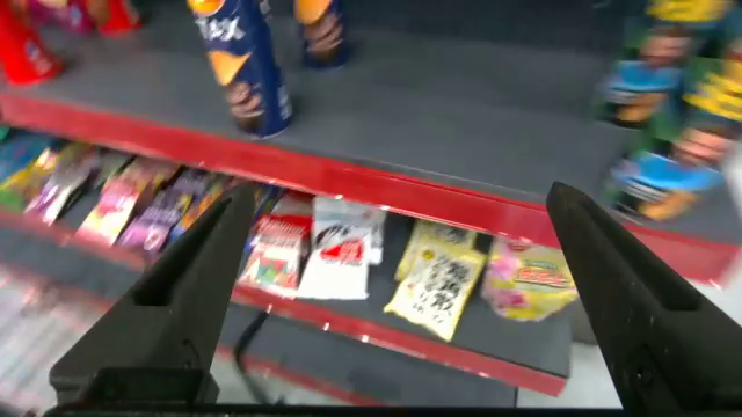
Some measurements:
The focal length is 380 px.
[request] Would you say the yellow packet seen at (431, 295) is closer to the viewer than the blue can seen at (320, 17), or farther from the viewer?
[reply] farther
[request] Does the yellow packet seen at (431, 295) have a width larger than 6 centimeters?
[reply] yes
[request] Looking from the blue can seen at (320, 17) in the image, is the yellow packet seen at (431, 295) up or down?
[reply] down
